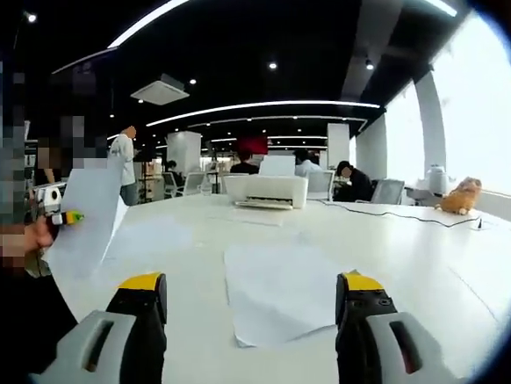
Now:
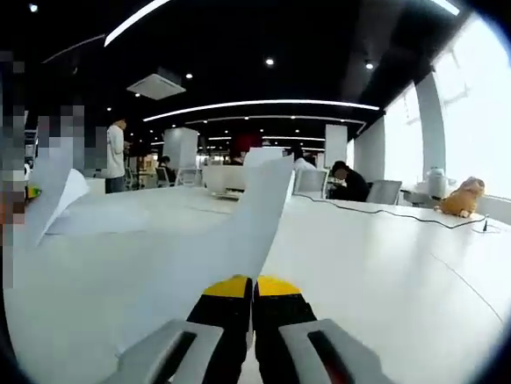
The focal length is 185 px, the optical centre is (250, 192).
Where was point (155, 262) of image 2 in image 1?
[229, 275]
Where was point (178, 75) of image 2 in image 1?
[182, 81]
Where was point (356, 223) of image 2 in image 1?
[367, 227]
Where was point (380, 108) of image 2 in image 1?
[381, 106]
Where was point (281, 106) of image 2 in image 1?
[283, 107]
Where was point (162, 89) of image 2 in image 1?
[166, 94]
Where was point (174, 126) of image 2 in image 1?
[177, 130]
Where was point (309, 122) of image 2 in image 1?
[311, 121]
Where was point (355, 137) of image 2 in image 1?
[356, 134]
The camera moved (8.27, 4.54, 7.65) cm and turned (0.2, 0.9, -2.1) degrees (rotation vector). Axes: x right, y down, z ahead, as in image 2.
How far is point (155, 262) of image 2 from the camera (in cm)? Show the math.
In image 1: (229, 275)
Lens distortion: too large to triangulate
Depth by eye ~ 21.6 cm
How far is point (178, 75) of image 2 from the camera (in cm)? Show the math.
In image 1: (182, 81)
Lens distortion: too large to triangulate
Depth by eye ~ 282.1 cm
